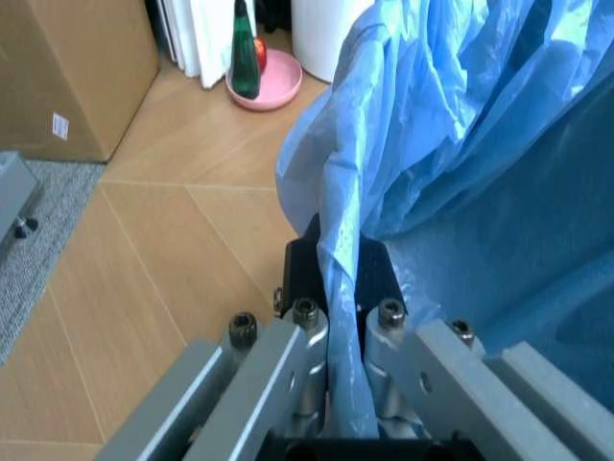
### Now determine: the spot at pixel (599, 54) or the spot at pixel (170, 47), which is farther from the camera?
The spot at pixel (170, 47) is further.

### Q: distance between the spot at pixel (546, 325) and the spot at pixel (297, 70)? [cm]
Estimated: 80.0cm.

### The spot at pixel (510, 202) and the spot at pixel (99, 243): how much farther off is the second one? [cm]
40.1cm more distance.

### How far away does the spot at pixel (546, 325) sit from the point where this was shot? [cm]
20.9cm.

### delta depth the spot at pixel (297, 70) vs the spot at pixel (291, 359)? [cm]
It's 80.2cm deeper.

